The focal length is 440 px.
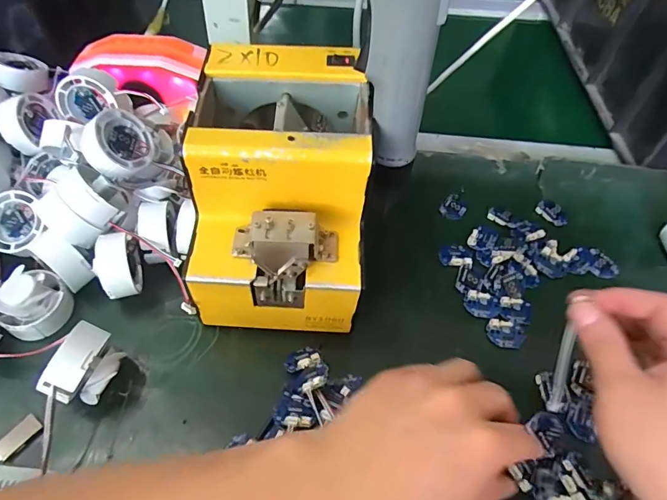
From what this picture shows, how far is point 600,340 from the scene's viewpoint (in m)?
0.273

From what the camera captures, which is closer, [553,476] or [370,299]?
[553,476]

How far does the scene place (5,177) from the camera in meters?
0.362

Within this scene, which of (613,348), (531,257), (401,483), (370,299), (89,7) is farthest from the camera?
(89,7)

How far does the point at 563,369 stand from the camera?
31.2 centimetres

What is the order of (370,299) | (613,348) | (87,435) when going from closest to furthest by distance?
1. (613,348)
2. (87,435)
3. (370,299)

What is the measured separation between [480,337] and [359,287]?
13.2 centimetres

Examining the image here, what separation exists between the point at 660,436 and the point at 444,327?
15.5cm

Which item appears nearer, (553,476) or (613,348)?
(613,348)

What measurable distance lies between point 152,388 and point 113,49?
0.349 m

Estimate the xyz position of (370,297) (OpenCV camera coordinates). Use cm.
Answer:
(3.0, 4.1, 37.7)

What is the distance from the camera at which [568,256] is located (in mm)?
420

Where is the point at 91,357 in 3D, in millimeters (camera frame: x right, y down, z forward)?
(-165, 73, 283)

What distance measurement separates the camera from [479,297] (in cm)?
39.0

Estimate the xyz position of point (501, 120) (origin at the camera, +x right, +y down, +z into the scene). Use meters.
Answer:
(0.290, -0.227, 0.797)

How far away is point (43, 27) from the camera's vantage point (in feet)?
1.599

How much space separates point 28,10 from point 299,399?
56.3 cm

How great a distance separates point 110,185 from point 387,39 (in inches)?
9.74

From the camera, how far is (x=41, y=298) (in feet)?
1.074

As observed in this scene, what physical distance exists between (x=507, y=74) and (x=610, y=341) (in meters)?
0.614

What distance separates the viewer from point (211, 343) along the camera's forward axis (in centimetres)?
34.9

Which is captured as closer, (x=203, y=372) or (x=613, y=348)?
(x=613, y=348)

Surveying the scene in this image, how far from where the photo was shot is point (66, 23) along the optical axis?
54.7cm
